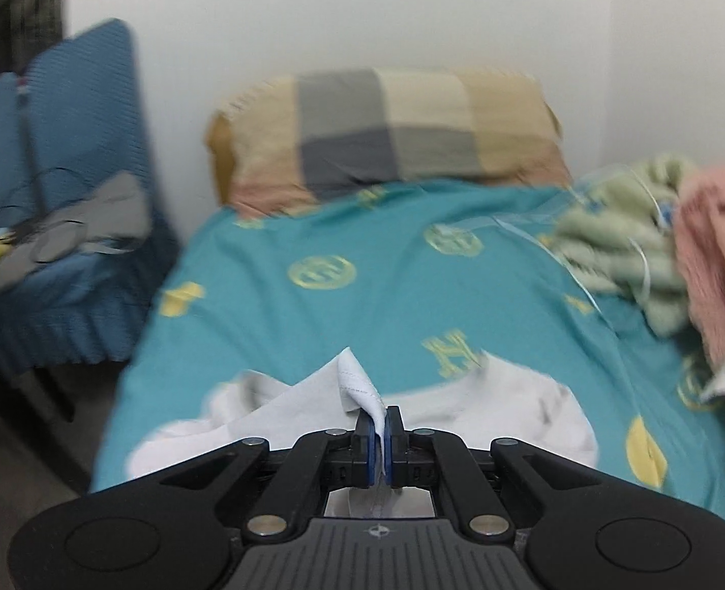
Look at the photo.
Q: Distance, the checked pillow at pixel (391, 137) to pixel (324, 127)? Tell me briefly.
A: Approximately 12.2 cm.
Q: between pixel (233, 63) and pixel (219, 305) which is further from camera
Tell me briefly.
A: Pixel (233, 63), by depth.
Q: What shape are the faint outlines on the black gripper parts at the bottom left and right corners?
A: Oval
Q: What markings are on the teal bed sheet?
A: The teal sheet has scattered yellow printed motifs on it.
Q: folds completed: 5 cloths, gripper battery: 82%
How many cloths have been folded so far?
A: 5 cloths have been folded so far.
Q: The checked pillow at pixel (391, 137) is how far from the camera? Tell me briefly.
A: It's roughly 62.7 cm from the lens.
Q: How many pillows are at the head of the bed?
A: Just one
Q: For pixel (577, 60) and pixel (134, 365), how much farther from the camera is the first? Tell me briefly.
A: Roughly 43.9 cm.
